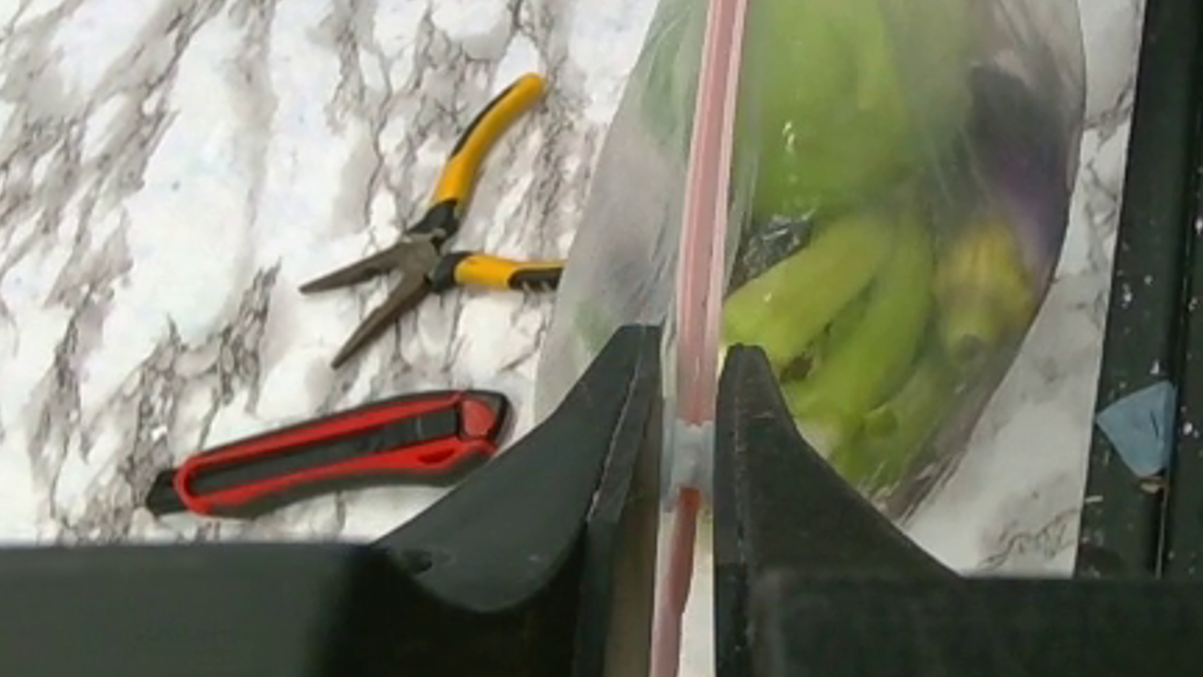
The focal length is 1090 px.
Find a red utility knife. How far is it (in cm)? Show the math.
Pixel: (410, 438)
Endpoints: (321, 418), (333, 493)
Span in pixels = sqrt((333 - 321)^2 + (493 - 418)^2) = 76 px
True span ≈ 3.2 cm
Depth = focal length * true span / span in pixels = 1090 * 3.2 / 76 = 45.9 cm
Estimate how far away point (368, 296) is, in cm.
50.4
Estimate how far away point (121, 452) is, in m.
0.490
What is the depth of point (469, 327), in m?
0.488
